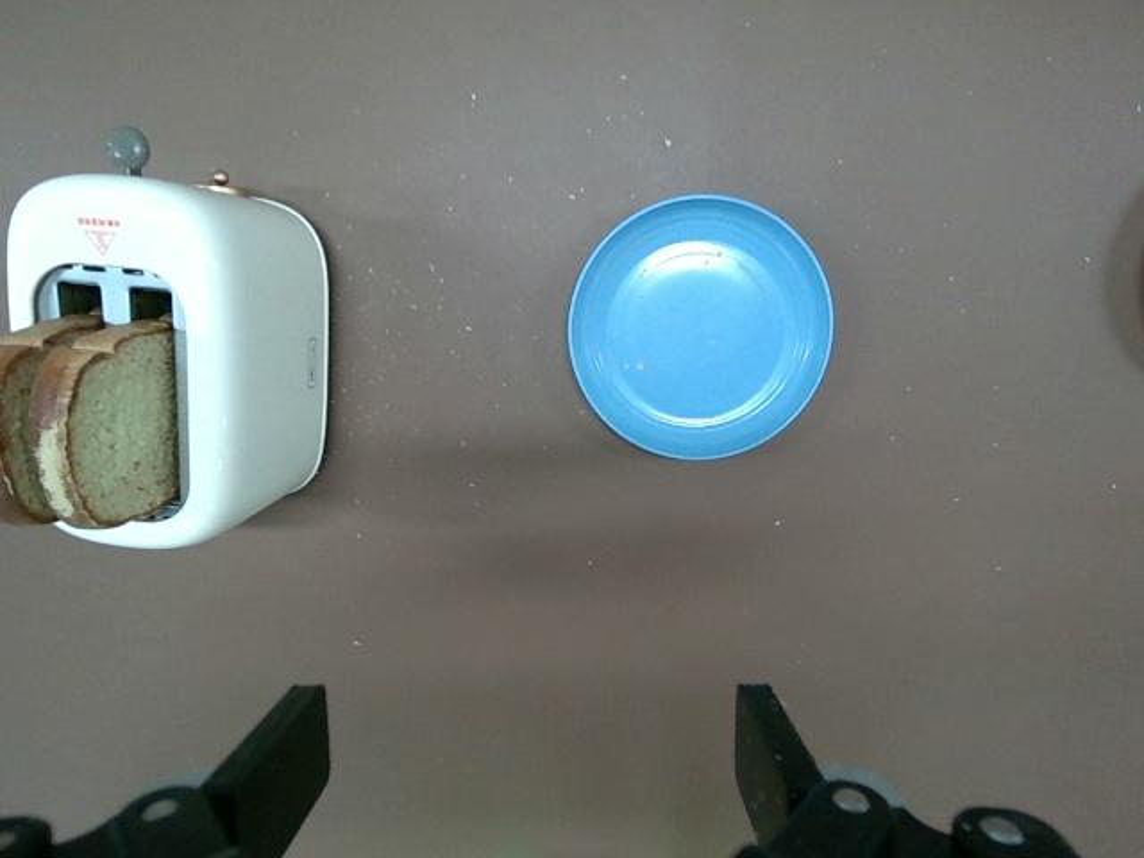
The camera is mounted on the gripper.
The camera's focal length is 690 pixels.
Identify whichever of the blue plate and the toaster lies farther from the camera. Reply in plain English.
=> The blue plate is the more distant one.
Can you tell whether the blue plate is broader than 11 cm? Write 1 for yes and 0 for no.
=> 1
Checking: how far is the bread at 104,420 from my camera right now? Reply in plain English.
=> Approximately 35.6 cm.
